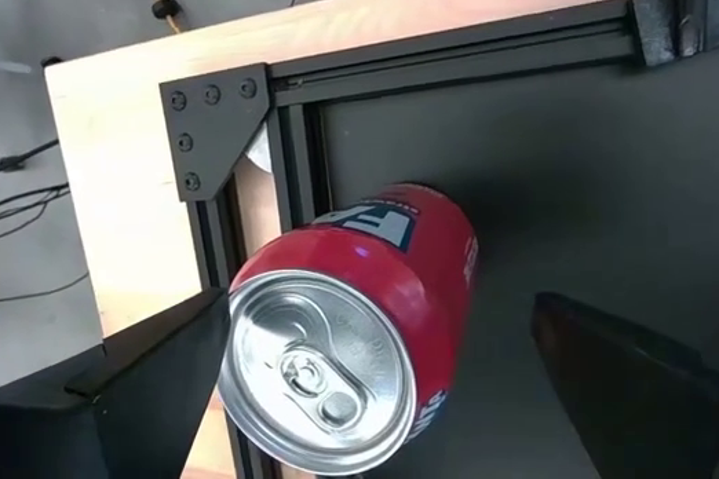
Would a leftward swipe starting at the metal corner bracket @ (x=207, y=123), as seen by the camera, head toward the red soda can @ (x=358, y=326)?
no
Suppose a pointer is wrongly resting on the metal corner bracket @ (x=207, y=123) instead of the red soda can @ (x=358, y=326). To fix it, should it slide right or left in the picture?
right
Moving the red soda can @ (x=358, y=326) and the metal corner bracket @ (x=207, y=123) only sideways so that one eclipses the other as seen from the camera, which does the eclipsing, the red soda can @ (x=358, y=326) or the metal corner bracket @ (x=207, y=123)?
the red soda can
